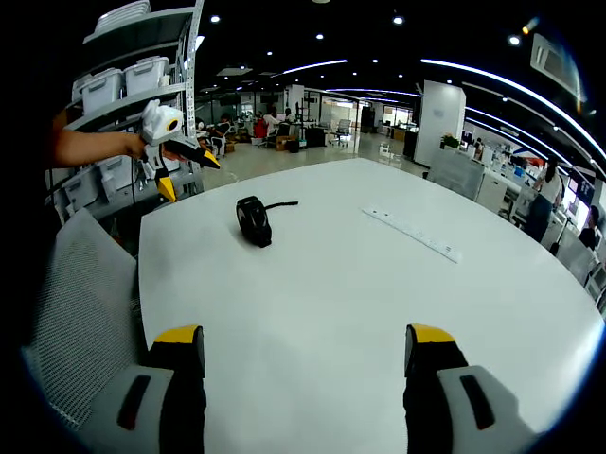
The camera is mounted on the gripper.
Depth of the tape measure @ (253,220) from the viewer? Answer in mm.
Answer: ~377 millimeters
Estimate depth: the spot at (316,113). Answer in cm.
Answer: ~530.7 centimeters
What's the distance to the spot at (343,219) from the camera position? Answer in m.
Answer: ~0.499 meters
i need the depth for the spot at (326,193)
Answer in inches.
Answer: ~25.1 inches
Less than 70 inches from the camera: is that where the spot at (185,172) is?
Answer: Yes
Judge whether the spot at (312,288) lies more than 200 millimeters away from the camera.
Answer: Yes
